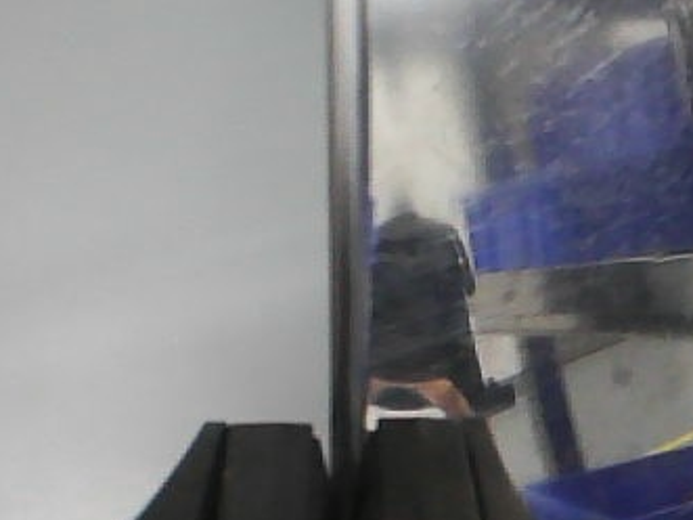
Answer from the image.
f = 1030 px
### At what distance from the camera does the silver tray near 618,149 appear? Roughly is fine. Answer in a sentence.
Relative to the camera, the silver tray near 618,149 sits at a depth of 0.17 m.

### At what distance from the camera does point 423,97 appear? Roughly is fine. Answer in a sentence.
Relative to the camera, point 423,97 sits at a depth of 0.16 m.

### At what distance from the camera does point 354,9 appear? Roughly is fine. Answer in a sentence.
Relative to the camera, point 354,9 sits at a depth of 0.13 m.

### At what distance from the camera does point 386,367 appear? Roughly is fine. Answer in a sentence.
Relative to the camera, point 386,367 sits at a depth of 0.15 m.

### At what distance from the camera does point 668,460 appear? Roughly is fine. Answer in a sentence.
Relative to the camera, point 668,460 sits at a depth of 0.19 m.

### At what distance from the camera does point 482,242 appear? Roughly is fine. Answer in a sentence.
Relative to the camera, point 482,242 sits at a depth of 0.16 m.

